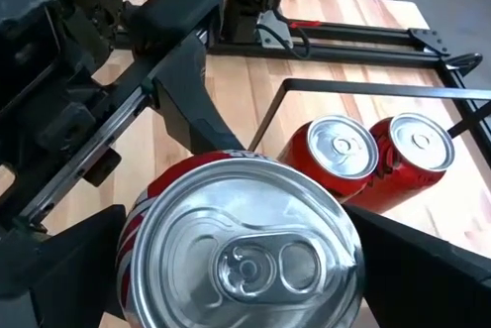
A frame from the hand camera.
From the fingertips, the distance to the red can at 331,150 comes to 137 mm.
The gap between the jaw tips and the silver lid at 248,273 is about 31 mm.
